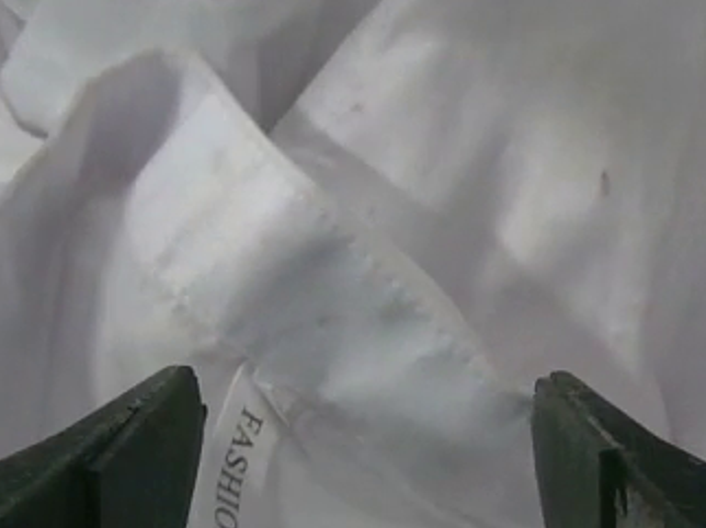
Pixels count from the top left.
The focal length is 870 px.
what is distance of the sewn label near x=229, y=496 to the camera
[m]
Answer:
0.163 m.
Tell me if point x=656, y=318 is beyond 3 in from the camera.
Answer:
Yes.
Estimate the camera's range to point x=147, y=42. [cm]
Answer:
20.2 cm.
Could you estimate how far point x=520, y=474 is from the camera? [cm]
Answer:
16.5 cm.
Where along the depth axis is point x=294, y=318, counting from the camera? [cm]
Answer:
15.7 cm.
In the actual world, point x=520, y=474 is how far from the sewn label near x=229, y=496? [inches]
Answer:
2.2 in.
